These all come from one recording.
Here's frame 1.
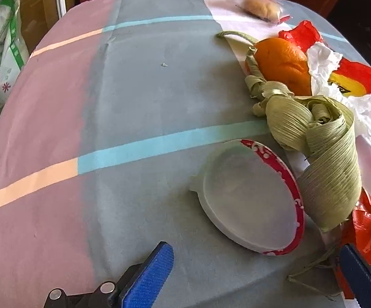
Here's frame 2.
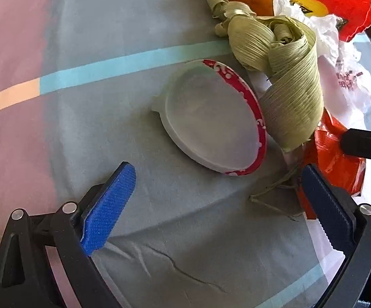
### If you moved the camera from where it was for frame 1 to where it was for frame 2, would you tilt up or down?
Down

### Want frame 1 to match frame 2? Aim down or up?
Down

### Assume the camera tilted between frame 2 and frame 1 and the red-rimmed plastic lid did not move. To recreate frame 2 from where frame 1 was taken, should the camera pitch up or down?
Down

